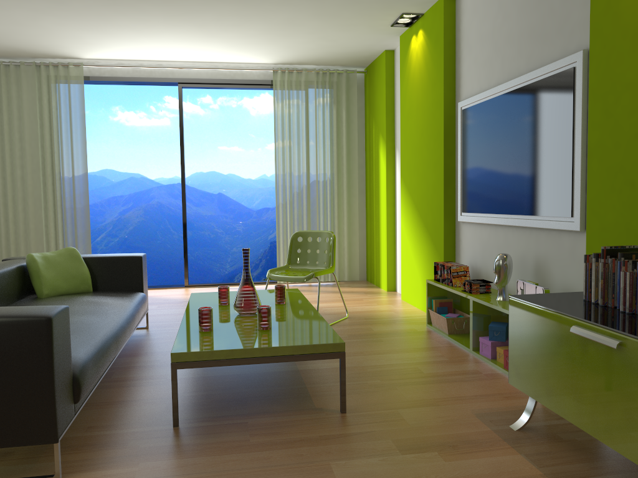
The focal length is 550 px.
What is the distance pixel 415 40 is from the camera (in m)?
5.03

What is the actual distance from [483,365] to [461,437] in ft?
3.55

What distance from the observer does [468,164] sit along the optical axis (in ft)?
13.7

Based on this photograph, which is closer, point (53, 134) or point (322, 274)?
point (322, 274)

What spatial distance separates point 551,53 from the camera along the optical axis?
3158 mm

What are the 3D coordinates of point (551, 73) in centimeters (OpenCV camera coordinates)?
(131, -94, 313)

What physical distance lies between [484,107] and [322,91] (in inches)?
120

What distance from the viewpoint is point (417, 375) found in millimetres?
3208

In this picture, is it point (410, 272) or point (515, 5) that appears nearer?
point (515, 5)

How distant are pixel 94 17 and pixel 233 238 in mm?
8278

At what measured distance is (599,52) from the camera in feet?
8.57

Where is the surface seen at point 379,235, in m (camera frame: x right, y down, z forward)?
(0.70, -0.04, 6.37)

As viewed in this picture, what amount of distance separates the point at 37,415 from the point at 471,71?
360 centimetres

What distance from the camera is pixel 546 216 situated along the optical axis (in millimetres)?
3215

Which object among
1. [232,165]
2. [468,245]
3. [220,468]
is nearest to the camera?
[220,468]

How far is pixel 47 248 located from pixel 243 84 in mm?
2957

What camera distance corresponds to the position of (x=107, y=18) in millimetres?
4802

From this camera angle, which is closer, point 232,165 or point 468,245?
point 468,245

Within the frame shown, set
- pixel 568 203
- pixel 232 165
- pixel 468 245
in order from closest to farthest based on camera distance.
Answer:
pixel 568 203, pixel 468 245, pixel 232 165

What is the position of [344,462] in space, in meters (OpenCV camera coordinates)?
(0.10, 0.87, 2.16)

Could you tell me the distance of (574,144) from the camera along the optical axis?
2935 millimetres

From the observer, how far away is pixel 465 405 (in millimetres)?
2733

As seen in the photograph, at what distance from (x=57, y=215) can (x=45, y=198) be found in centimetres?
23
